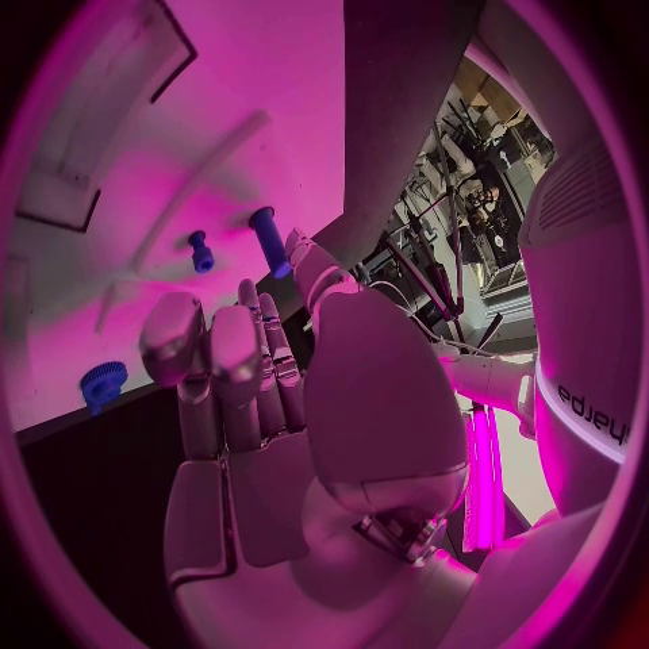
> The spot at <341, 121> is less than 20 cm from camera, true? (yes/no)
Yes.
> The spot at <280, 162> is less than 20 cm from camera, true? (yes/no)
Yes.
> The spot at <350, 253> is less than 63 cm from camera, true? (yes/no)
Yes.
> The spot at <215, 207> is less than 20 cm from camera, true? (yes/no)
Yes.
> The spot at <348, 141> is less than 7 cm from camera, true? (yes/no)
No.
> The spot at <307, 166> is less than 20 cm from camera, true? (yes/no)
Yes.
